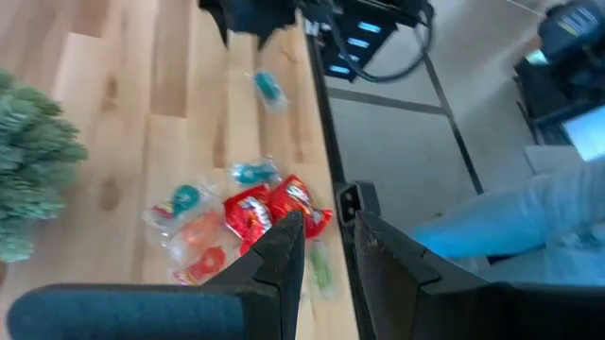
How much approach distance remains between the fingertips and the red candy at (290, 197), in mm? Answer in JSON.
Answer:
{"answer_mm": 226}
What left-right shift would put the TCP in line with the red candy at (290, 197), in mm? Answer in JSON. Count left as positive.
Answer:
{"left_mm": 27}
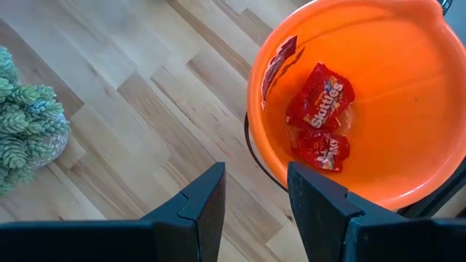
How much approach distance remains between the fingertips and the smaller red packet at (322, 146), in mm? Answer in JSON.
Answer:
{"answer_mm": 156}
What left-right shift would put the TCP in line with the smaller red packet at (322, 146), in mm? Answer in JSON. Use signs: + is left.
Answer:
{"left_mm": -89}
